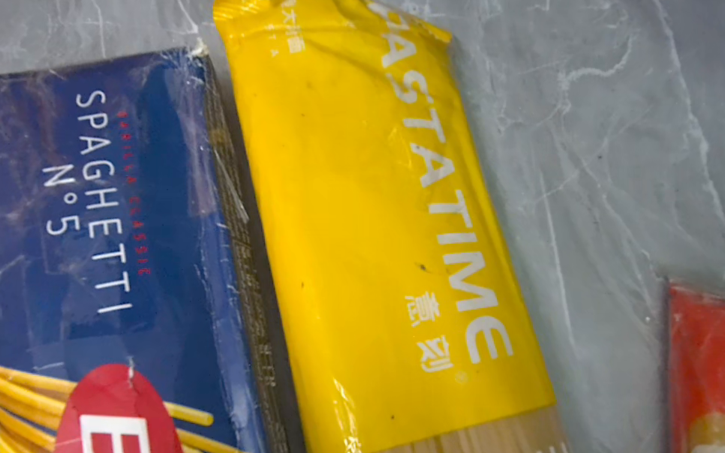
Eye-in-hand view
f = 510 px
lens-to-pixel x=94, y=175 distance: 5.8in
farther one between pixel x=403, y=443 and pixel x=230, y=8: pixel x=230, y=8
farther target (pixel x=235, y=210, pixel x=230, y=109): pixel x=230, y=109
